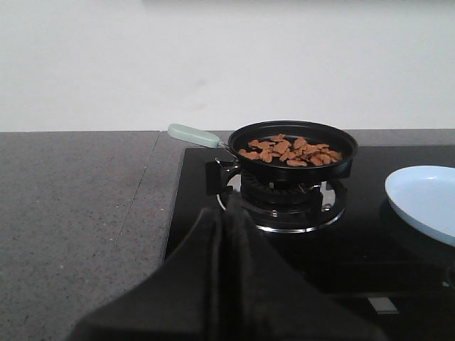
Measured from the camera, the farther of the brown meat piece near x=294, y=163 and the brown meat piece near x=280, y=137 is the brown meat piece near x=280, y=137.
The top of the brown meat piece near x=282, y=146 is 3.2 inches above the countertop.
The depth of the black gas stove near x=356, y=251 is 15.5 inches.
